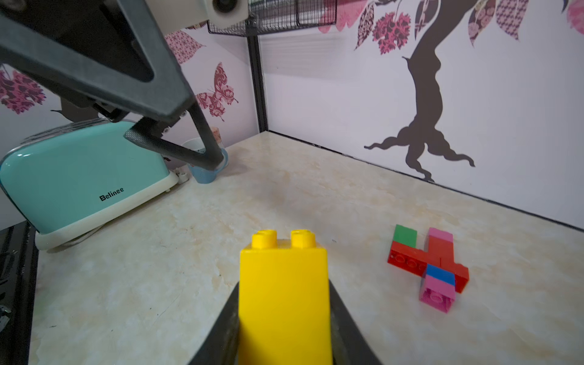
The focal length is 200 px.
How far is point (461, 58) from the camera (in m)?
0.415
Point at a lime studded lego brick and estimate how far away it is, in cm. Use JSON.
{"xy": [404, 234], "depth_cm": 33.8}
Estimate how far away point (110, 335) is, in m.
0.279
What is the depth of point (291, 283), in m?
0.074
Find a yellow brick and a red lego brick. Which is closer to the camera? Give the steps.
Yellow brick: at (284, 304), depth: about 7.3 cm
Red lego brick: at (410, 259), depth: about 30.9 cm
Compare the depths: 7.3 < 30.9
Answer: yellow brick
